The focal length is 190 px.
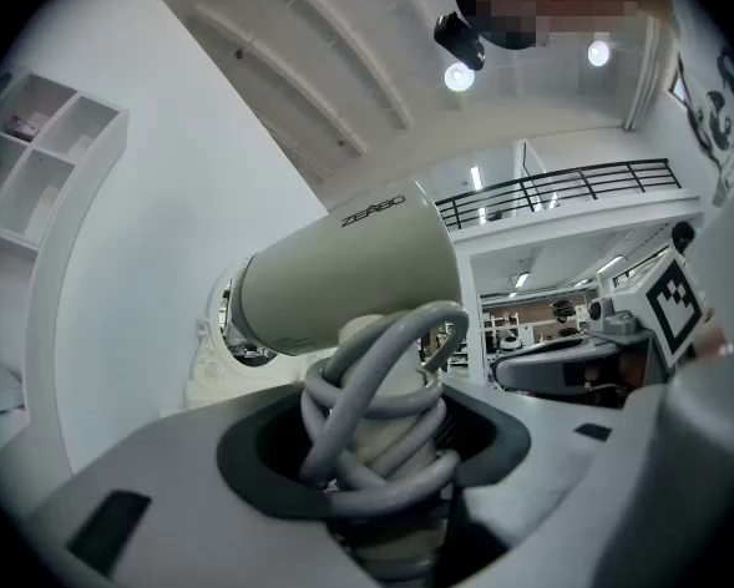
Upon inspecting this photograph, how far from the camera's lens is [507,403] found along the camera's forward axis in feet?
0.208

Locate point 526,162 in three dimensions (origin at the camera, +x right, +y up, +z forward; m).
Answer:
(3.578, 2.959, 2.880)

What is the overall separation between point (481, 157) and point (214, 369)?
5.684 meters

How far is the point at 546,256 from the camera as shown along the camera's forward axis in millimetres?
2578

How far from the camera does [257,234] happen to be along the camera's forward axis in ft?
3.360

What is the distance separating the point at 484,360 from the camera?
7.984 ft

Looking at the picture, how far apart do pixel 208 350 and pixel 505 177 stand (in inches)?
244.44

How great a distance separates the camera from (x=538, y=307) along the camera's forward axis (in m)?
3.730

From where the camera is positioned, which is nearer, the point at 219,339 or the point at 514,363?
the point at 514,363

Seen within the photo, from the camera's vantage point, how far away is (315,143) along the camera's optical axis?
3986 mm

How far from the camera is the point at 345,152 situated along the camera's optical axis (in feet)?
13.979

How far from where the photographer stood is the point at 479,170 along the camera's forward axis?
3.791 metres

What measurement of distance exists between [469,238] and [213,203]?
3246 mm

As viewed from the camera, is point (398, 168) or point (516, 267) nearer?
point (516, 267)

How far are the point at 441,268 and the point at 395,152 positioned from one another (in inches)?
208.32

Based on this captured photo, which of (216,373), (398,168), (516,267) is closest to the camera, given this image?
(216,373)

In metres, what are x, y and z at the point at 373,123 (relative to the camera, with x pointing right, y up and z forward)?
(0.115, 4.182, 3.651)

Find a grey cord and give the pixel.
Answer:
[378, 405]
